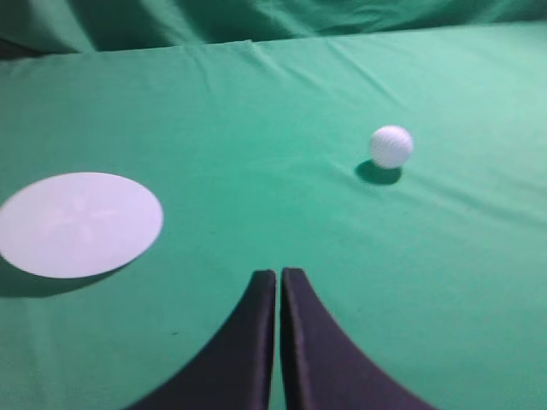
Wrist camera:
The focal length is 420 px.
A gripper closing on the white dimpled ball needs an opening of about 3.7 cm.
The white dimpled ball lies at roughly 37.6 cm from the camera.
